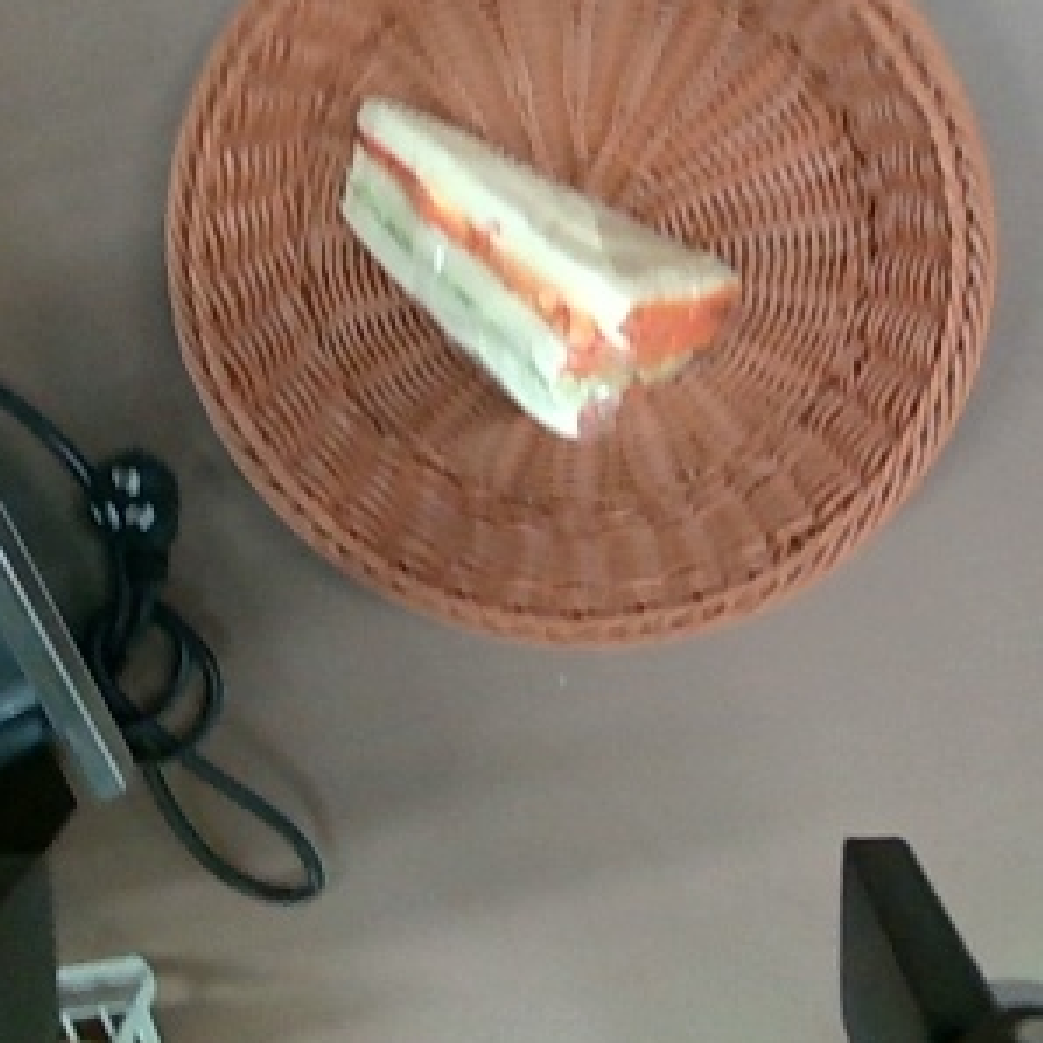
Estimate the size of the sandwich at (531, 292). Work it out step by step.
Real size ≈ 14.2 cm
Opposite edges: (343, 198), (682, 367)
Size in pixels = √((682 − 343)² + (367 − 198)²) = 379 px
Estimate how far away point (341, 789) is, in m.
0.610
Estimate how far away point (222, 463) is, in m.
0.566
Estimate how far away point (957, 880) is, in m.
0.617
